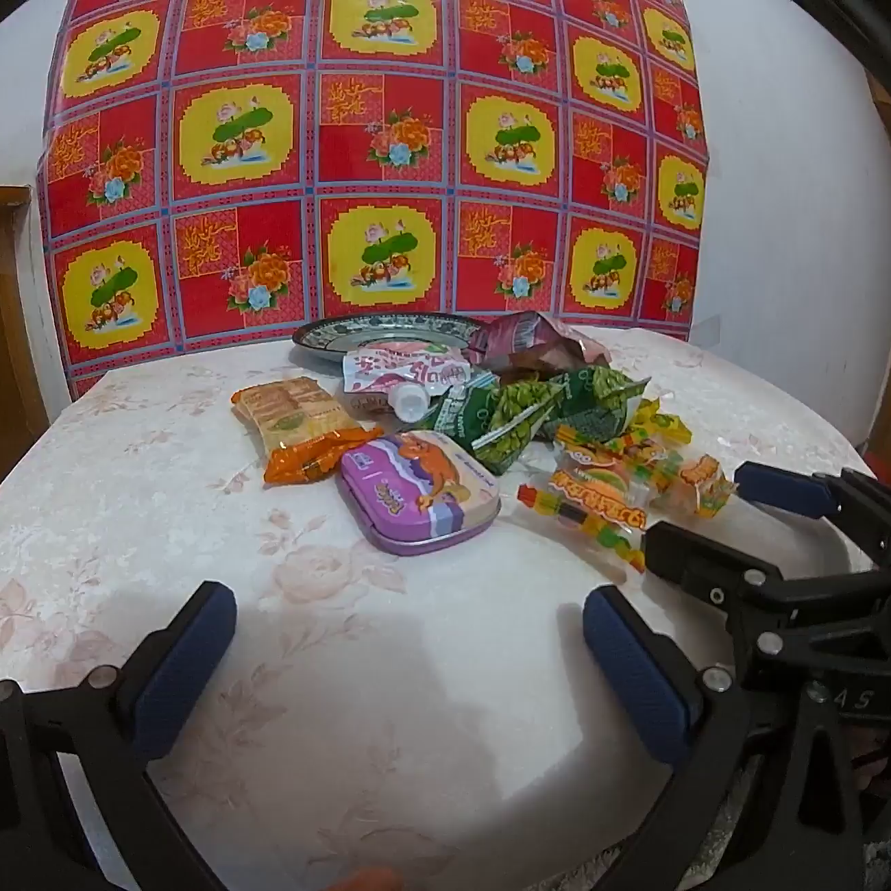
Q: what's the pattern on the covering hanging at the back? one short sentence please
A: it has a grid of red squares with orange flowers and yellow patches showing green leaves.
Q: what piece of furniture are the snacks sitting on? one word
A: table
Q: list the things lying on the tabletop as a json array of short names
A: ["purple tin", "orange and tan snack pack", "pink and white pouch with a white cap", "green snack packets", "colorful candy in clear wrappers", "dark pink wrapper", "patterned plate"]
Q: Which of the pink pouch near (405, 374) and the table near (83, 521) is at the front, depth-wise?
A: the table
